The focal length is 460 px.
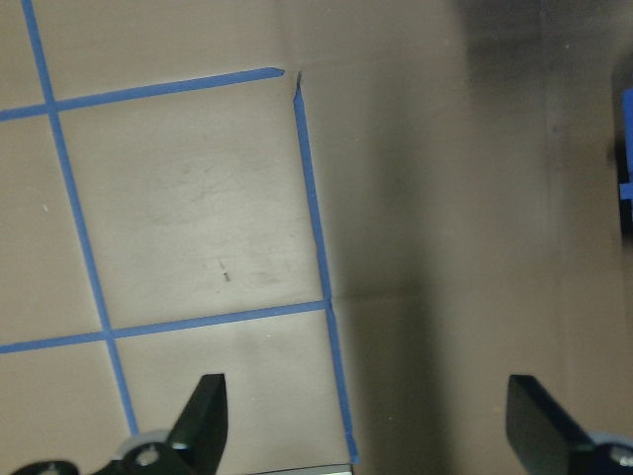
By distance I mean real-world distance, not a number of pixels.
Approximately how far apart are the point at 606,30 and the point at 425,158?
0.204 metres

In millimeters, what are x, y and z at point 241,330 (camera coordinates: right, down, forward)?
(-84, 98, 488)

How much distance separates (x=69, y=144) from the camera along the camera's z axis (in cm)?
45.9

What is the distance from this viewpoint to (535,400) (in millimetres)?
122

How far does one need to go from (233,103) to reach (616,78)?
369mm

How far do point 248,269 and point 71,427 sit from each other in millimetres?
275

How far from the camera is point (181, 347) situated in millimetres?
493

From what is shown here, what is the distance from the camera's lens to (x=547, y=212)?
1.502ft

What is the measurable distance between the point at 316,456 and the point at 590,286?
34.4 centimetres

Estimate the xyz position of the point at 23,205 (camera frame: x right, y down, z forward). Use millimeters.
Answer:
(-306, -34, 471)

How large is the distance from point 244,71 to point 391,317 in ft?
0.945

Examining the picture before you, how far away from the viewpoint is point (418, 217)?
46.3cm

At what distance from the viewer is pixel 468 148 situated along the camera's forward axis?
0.451m

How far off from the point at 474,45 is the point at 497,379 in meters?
0.342

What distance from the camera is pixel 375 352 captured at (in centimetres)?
48.8

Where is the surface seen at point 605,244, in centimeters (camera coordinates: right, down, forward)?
(28.8, 0.7, 46.1)

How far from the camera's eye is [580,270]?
0.466 metres

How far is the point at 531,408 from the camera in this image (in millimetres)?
121
